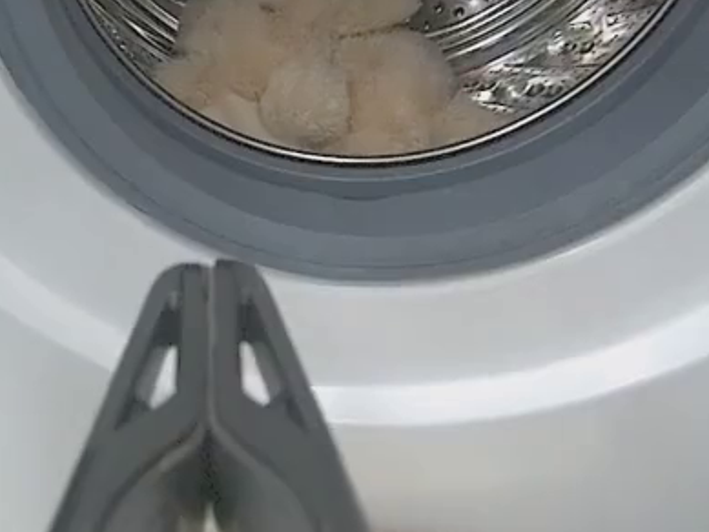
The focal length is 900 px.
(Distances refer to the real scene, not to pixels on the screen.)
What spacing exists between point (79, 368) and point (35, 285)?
49 millimetres

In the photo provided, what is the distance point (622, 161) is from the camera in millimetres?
405

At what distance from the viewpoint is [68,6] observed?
0.371 meters

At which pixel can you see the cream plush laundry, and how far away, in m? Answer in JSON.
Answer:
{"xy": [325, 84], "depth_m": 0.546}

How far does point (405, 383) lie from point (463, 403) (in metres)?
0.031

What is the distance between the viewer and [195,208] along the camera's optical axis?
408 millimetres

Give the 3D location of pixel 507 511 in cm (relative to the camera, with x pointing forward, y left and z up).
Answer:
(51.7, -8.1, -13.6)

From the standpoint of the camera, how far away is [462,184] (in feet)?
1.501

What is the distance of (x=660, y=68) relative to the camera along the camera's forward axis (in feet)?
1.368

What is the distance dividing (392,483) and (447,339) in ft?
0.309

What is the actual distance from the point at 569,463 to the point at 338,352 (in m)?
0.137

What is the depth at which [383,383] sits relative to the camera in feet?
1.555

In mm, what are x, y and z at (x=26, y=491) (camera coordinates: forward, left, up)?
(500, 192, -132)

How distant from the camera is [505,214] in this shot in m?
0.420

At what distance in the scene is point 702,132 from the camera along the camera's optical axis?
1.287ft
